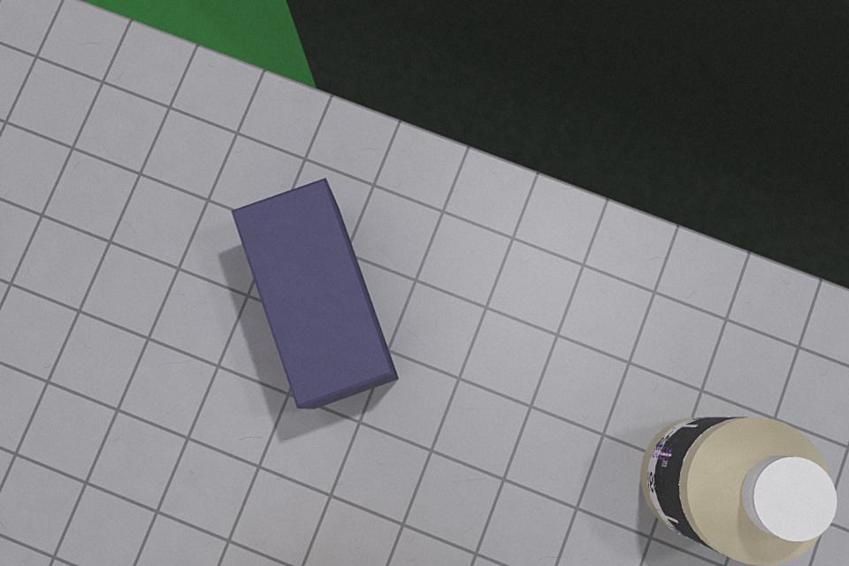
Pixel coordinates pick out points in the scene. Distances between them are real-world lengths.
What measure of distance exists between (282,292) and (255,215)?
3.7cm

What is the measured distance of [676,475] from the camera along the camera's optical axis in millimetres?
394

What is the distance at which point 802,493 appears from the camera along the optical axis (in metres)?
0.34

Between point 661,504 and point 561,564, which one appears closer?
point 661,504

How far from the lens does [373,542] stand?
1.491 ft

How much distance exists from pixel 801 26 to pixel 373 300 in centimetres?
40.3

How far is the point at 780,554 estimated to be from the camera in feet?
1.20

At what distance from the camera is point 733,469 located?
0.36 m

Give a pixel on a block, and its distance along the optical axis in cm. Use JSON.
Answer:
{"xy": [314, 295], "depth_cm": 40.7}

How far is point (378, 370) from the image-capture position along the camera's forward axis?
0.40m

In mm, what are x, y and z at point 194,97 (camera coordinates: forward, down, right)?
(487, -96, -120)

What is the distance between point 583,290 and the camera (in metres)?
0.47

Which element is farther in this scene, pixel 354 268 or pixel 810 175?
pixel 810 175

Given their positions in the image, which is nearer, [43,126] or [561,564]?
[561,564]

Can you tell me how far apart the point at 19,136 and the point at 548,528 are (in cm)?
33.5

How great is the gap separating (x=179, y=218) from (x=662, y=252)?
0.810 feet

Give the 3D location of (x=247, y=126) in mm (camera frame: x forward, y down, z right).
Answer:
(484, -81, -92)

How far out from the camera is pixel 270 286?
407 millimetres
